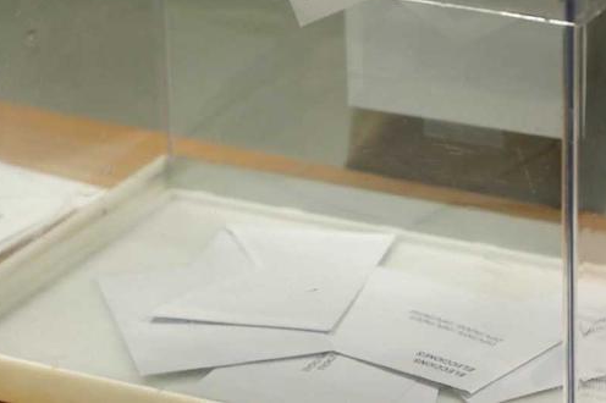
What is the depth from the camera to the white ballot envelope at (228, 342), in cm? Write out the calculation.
Opposite edges: (128, 354), (324, 333)
Real span across the view: about 14.8 cm
Span in the image = sqrt((324 - 128)^2 + (354 - 333)^2) = 197 px
Focal length: about 4090 px
Distance from the camera = focal length * real span / span in the image = 4090 * 14.8 / 197 = 307.3 cm
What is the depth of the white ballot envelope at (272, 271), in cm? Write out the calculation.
Opposite edges: (152, 316), (393, 237)
Real span across the view: about 19.2 cm
Span in the image = sqrt((393 - 152)^2 + (316 - 237)^2) = 254 px
Distance from the camera = focal length * real span / span in the image = 4090 * 19.2 / 254 = 309.2 cm
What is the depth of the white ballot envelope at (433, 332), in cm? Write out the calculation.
Opposite edges: (352, 303), (557, 344)
Real span across the view: about 15.4 cm
Span in the image = sqrt((557 - 352)^2 + (344 - 303)^2) = 209 px
Distance from the camera = focal length * real span / span in the image = 4090 * 15.4 / 209 = 301.4 cm
